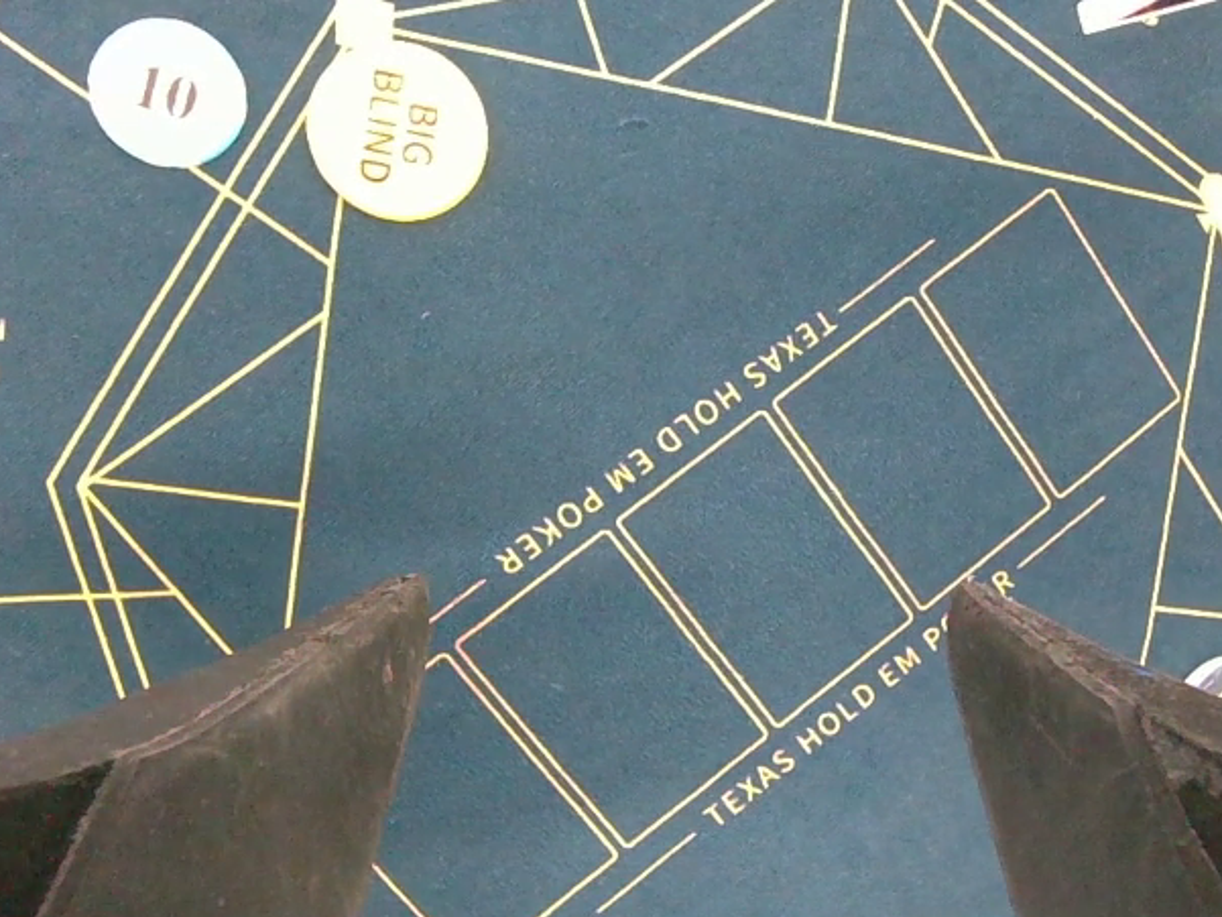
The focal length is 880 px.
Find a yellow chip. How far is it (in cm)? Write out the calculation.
Location: (399, 141)
Endpoints: (310, 143), (487, 120)
Apparent size = √((487 - 310)² + (143 - 120)²) = 178 px
True size ≈ 5.1 cm
Distance from the camera = focal length × true size / apparent size = 880 × 5.1 / 178 = 25.2 cm
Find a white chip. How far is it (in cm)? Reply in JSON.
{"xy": [165, 82], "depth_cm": 24.6}
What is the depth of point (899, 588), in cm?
29.7
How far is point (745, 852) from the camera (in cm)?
29.5
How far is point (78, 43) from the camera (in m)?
0.241
